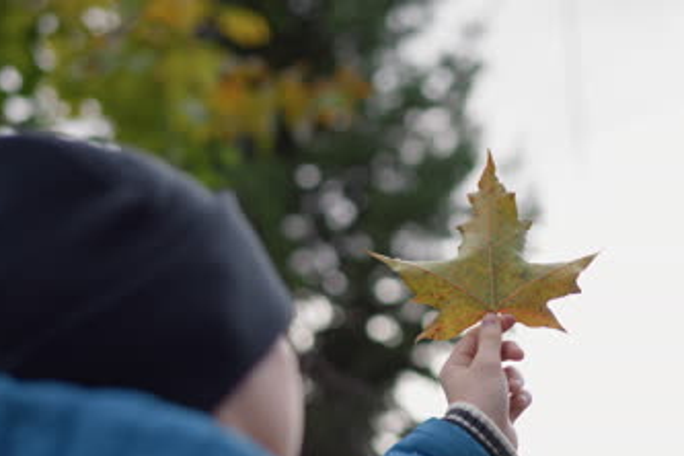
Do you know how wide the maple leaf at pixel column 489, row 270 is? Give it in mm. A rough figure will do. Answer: roughly 139 mm
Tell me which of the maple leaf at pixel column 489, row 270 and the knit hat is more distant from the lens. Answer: the maple leaf
